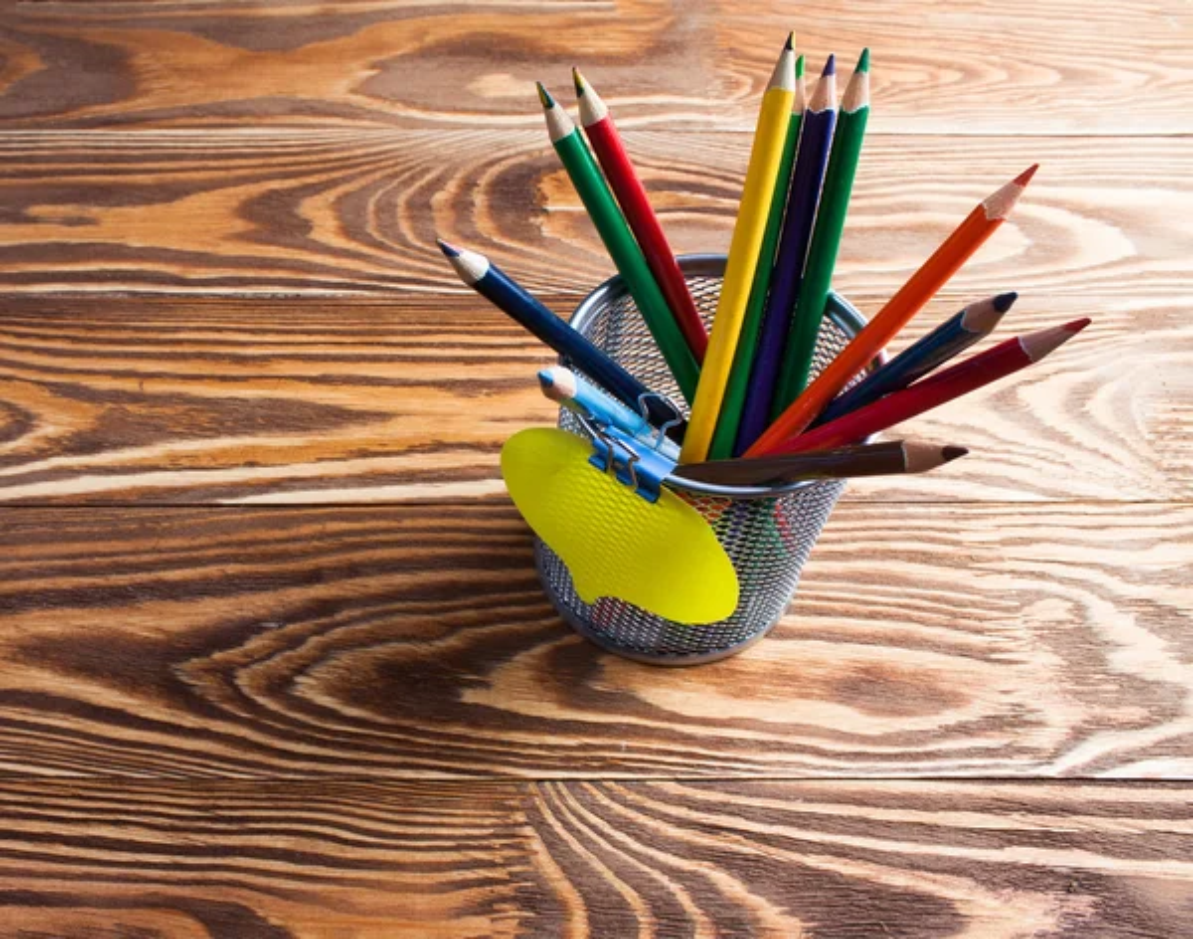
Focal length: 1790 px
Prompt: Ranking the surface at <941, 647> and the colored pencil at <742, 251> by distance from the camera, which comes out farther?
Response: The surface at <941, 647>.

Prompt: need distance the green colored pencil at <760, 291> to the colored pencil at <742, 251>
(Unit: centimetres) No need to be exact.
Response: 2 cm.

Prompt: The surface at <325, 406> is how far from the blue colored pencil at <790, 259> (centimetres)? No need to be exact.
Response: 19 cm.

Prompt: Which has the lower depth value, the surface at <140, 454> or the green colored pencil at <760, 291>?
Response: The green colored pencil at <760, 291>.

